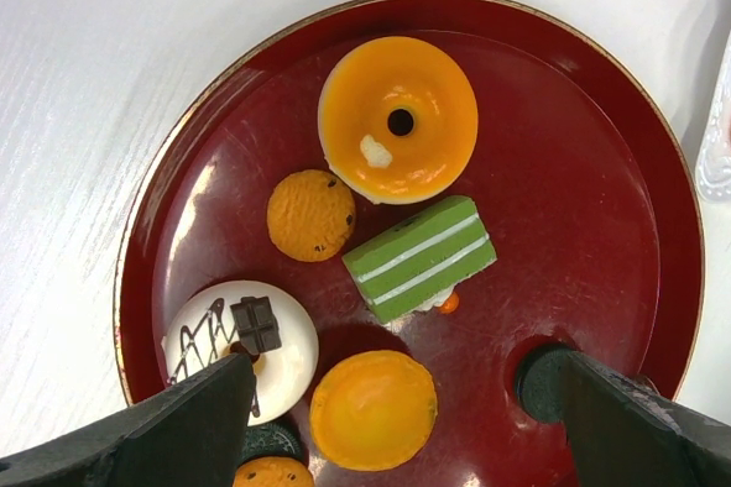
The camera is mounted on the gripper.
Input: Relative to the red tray at x=575, y=182, is the gripper positioned on the left or the right in this image?
A. right
B. left
Output: B. left
Input: Pick the red tray at x=575, y=182 as your reference: is the green striped cake to the left or to the right in the frame?
A. right
B. left
Output: B. left
Input: In the photo, does the orange donut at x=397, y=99 lie right or left of the red tray at x=575, y=182?
A. right
B. left
Output: B. left
